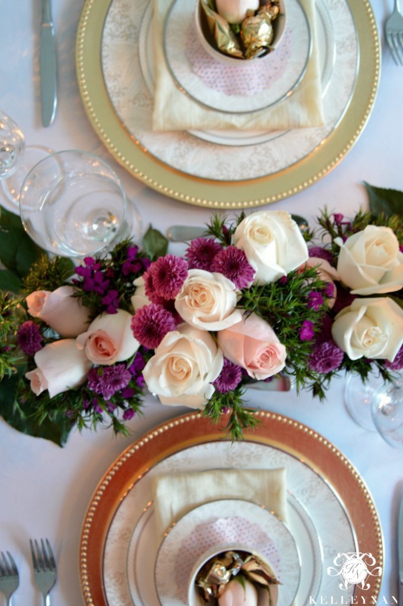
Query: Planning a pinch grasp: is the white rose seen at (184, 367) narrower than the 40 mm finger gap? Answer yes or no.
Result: no
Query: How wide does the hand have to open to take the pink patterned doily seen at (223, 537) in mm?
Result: approximately 97 mm
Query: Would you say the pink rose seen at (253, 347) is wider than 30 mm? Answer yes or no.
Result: yes
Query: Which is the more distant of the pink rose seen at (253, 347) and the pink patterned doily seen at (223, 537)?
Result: the pink patterned doily
